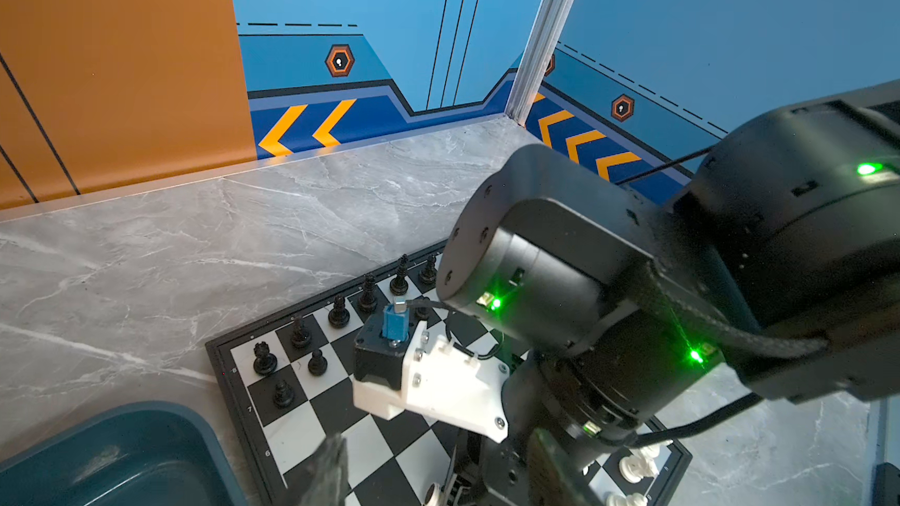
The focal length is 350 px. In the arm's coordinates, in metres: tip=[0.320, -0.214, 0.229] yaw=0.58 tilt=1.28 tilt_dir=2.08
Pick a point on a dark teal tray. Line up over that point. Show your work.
Dark teal tray: at (87, 485)
Where the gripper would land: below the image
Error right in the image ≈ -0.180 m
Error up in the image ≈ 0.034 m
Image right, in the arm's axes = (cos(yaw), sin(yaw)) = (cos(0.58), sin(0.58)) = (0.836, 0.548)
Image up, in the arm's axes = (-sin(yaw), cos(yaw)) = (-0.548, 0.836)
Move = error right × image right + error up × image up = -0.180 × (0.836, 0.548) + 0.034 × (-0.548, 0.836) = (-0.169, -0.070) m
Goal = tip + move = (0.320, -0.214) + (-0.169, -0.070) = (0.151, -0.284) m
Distance to move = √((-0.169)² + (-0.070)²) = 0.183 m
Lined up before the move (within 0.02 m)? 0.183 ≥ 0.02, so no
